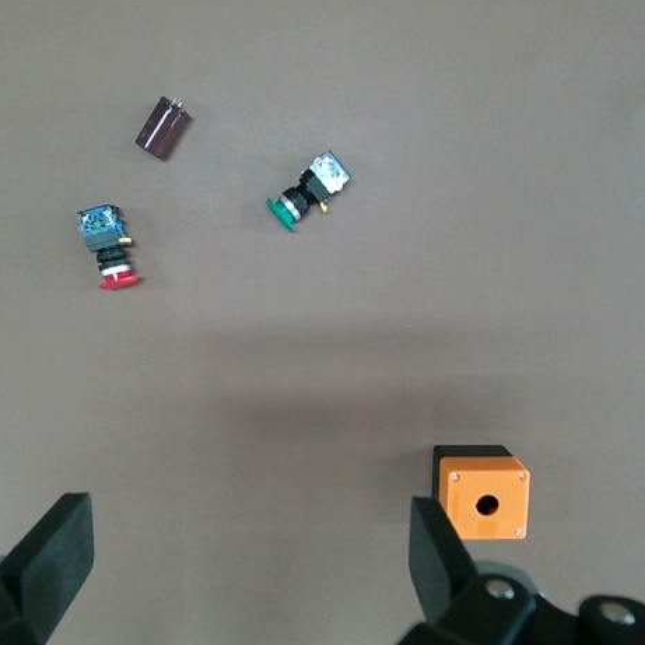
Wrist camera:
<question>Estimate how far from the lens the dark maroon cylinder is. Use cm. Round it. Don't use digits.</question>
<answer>Fifty-one centimetres.</answer>
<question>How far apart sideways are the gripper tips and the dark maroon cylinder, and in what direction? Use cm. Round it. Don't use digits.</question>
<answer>Ten centimetres left.</answer>
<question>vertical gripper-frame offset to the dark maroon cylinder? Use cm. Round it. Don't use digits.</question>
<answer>Nineteen centimetres up.</answer>
